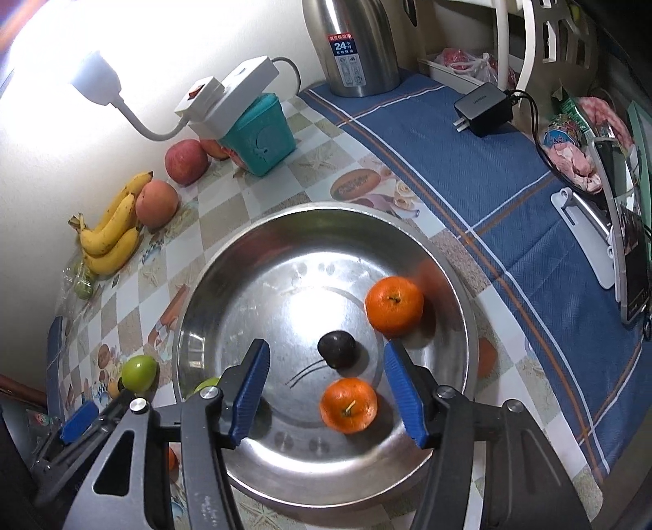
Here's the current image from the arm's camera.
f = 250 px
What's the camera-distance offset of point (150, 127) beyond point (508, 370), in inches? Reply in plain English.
6.3 inches.
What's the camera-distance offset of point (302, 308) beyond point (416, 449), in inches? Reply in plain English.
3.2 inches.
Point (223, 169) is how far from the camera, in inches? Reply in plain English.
Roughly 13.0 inches from the viewpoint.
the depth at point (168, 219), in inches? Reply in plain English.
Maybe 12.6 inches.
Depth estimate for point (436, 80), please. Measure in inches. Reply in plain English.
Maybe 11.7 inches.
